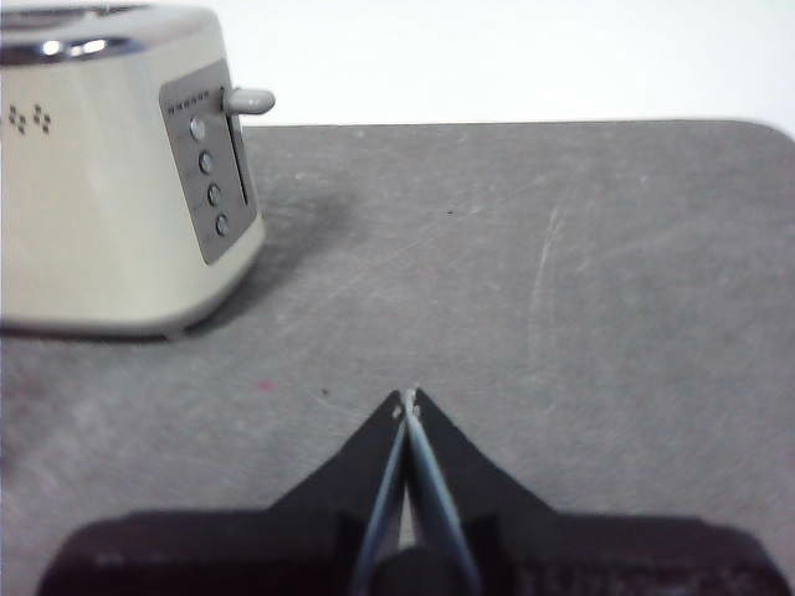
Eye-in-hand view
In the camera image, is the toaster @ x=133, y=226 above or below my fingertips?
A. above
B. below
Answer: A. above
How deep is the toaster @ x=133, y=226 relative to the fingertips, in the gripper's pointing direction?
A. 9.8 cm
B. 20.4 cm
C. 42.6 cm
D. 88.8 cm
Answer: B. 20.4 cm
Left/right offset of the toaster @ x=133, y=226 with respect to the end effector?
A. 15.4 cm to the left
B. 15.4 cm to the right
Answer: A. 15.4 cm to the left
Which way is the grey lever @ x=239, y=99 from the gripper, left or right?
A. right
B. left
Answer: B. left
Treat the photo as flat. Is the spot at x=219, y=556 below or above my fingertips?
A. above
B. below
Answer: B. below
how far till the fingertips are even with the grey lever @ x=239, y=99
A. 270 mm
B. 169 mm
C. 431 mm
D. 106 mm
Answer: A. 270 mm
